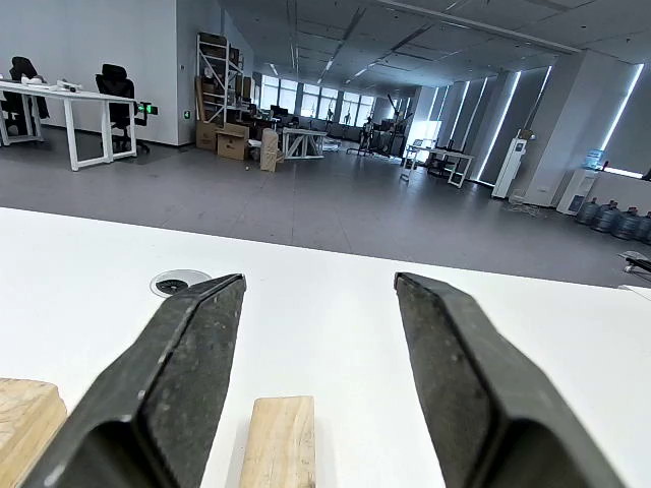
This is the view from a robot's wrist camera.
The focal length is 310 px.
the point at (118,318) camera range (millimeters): 252
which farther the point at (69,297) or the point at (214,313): point at (69,297)
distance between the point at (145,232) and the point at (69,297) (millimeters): 154
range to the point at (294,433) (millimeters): 164
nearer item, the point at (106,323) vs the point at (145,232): point at (106,323)
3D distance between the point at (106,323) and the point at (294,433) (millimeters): 180
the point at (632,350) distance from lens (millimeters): 342
